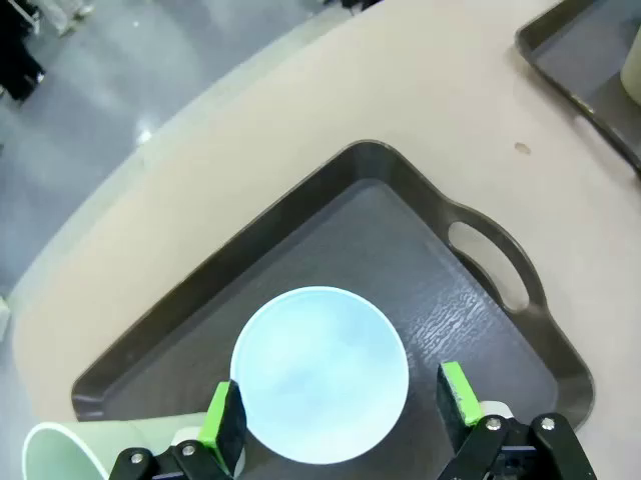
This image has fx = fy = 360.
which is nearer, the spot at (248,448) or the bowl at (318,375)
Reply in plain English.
From the camera's viewpoint, the closer of the spot at (248,448) and the bowl at (318,375) is the bowl at (318,375).
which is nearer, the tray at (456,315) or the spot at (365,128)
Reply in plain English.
From the camera's viewpoint, the closer of the tray at (456,315) and the spot at (365,128) is the tray at (456,315).
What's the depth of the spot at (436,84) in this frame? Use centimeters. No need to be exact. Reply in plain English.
The spot at (436,84) appears at a camera distance of 32 centimeters.
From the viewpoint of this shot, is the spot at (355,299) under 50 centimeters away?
Yep
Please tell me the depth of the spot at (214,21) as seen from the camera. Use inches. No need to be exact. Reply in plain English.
Looking through the camera, the spot at (214,21) is about 65 inches away.
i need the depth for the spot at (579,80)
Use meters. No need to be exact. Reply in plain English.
The distance between the lens and the spot at (579,80) is 0.28 meters.
